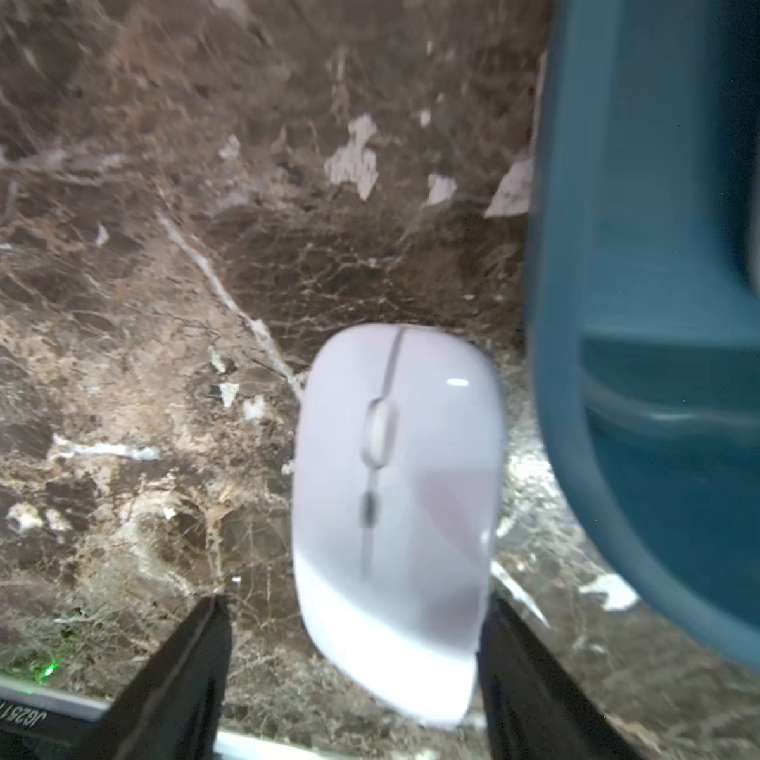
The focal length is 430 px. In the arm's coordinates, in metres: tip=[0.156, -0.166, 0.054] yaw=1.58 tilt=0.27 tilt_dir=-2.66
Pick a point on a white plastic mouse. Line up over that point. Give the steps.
White plastic mouse: pixel (401, 420)
Spot straight below the gripper: (353, 615)
Gap right in the picture ≈ 0.009 m
Gap up in the picture ≈ 0.041 m
Picture right, in the arm's axes = (cos(yaw), sin(yaw)) = (cos(1.58), sin(1.58)) = (-0.009, 1.000)
Picture up, in the arm's axes = (-sin(yaw), cos(yaw)) = (-1.000, -0.009)
Move = gap right × picture right + gap up × picture up = 0.009 × (-0.009, 1.000) + 0.041 × (-1.000, -0.009) = (-0.041, 0.009) m
Target = tip + move = (0.156, -0.166) + (-0.041, 0.009) = (0.115, -0.157) m
Length of the move = √((-0.041)² + 0.009²) = 0.042 m
Already lined up (within 0.02 m)? 0.042 ≥ 0.02, so no
